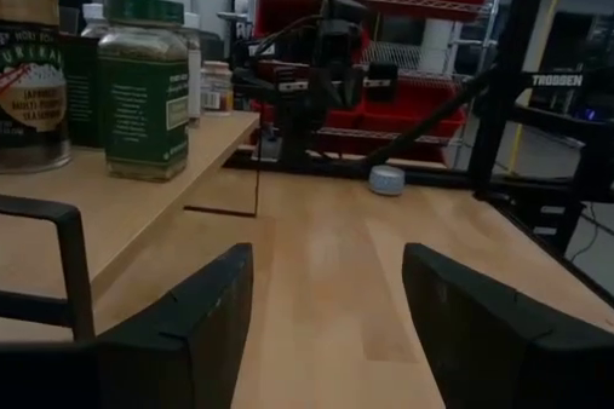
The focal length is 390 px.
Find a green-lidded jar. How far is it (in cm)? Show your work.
Pixel: (144, 84)
Edges: (102, 87), (188, 87)
Size in pixels = 188 - 102 = 86 px
Actual size ≈ 5.0 cm
Depth = focal length * actual size / size in pixels = 390 * 5.0 / 86 = 22.7 cm
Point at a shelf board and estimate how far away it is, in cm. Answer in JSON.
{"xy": [90, 202], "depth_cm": 21.1}
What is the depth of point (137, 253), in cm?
18.6
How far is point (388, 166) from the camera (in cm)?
72.3
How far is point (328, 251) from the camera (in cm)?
48.8
